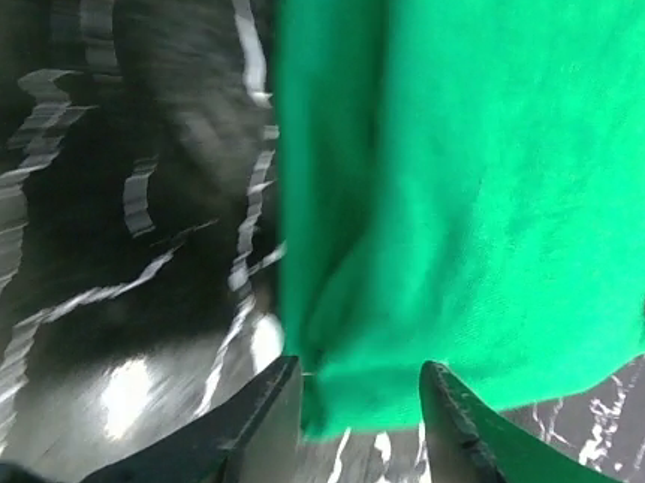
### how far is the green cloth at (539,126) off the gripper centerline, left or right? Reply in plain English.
Around 4.6 cm right.

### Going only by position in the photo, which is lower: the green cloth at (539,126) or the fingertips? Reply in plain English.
In the photo, the fingertips appear lower than the green cloth at (539,126).

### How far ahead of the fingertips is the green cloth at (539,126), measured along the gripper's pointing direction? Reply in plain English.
About 5.0 cm along the axis.

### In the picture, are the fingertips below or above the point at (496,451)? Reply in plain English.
In the picture, the fingertips are above the point at (496,451).

